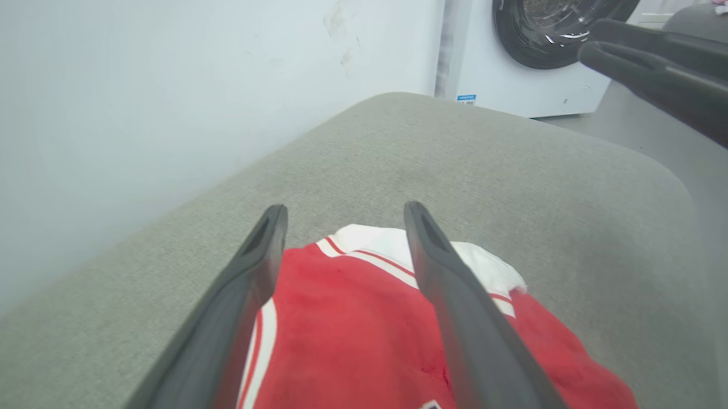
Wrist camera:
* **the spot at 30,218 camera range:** 37 cm
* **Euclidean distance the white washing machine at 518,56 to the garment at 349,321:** 129 cm
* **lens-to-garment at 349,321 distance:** 18 cm
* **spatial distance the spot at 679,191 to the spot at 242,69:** 66 cm
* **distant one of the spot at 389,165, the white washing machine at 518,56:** The white washing machine at 518,56
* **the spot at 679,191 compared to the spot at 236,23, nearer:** The spot at 679,191
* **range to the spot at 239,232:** 30 cm
